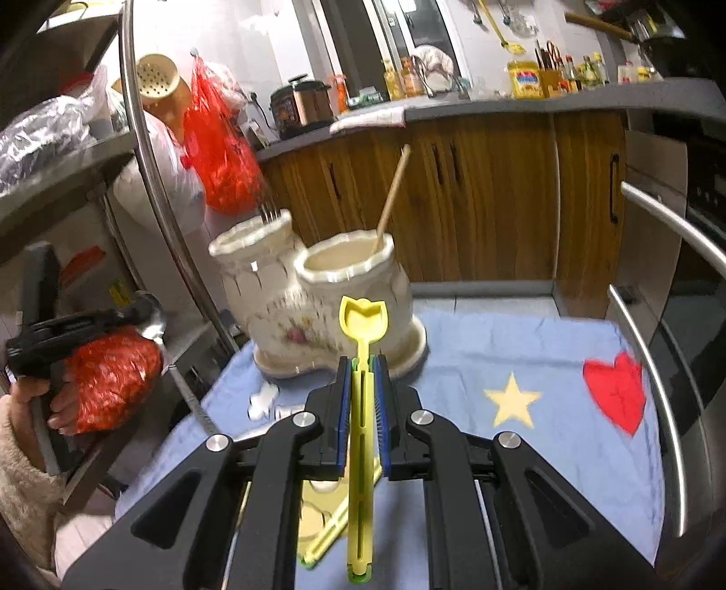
The spoon at (154, 323) is more remote from the camera than the holder at (317, 290) by 32 mm.
In this image, the depth of the yellow scoop at (361, 317) is roughly 145 mm.
From the holder at (317, 290) to the spoon at (154, 323) it is 190 mm.
The surface at (389, 410) sits 83 mm from the camera.
